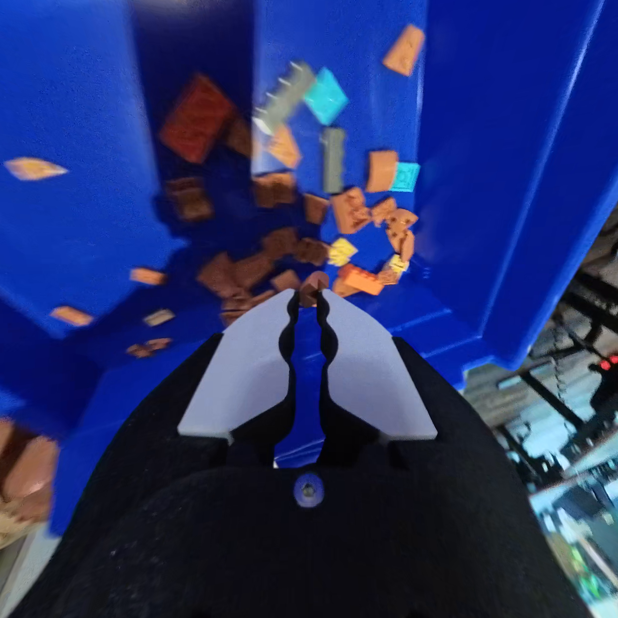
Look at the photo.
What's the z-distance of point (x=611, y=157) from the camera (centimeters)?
Looks like 8.4 centimeters.

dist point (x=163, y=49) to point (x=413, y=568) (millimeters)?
181 millimeters

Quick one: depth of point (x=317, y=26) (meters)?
It's 0.116 meters away.

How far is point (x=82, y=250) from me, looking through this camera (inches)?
5.8 inches.

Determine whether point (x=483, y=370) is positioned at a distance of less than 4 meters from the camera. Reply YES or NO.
YES

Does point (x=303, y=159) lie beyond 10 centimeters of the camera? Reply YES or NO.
YES

